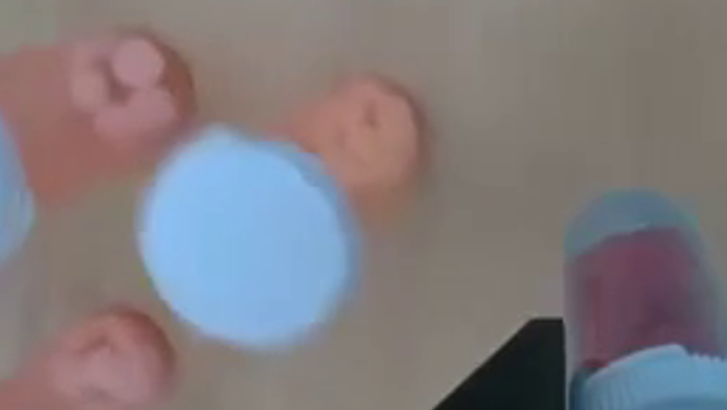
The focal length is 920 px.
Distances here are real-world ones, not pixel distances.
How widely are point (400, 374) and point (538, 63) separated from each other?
7.4 centimetres

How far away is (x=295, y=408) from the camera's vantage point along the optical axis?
20.6 centimetres

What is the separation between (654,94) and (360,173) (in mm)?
58

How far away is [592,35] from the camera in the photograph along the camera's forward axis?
162mm

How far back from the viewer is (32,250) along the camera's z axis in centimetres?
21.2

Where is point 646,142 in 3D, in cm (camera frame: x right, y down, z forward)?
(5.4, -1.2, 16.6)

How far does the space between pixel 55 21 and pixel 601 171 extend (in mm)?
112

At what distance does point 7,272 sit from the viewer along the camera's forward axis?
0.706 ft

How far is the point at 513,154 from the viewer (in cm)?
17.4

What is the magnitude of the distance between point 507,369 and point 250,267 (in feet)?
0.145

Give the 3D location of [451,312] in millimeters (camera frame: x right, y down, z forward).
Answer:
(19, 22, 188)

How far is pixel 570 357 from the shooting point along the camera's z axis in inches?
4.12

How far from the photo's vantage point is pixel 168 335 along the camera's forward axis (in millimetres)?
209

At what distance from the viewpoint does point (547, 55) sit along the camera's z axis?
0.545ft

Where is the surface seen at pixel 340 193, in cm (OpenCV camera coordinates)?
(-0.2, -0.1, 11.8)

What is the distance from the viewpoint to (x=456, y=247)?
7.22 inches

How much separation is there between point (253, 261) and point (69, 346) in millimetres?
107

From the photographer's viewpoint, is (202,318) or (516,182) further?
(516,182)

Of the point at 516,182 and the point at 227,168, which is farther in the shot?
the point at 516,182

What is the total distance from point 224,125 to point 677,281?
107mm
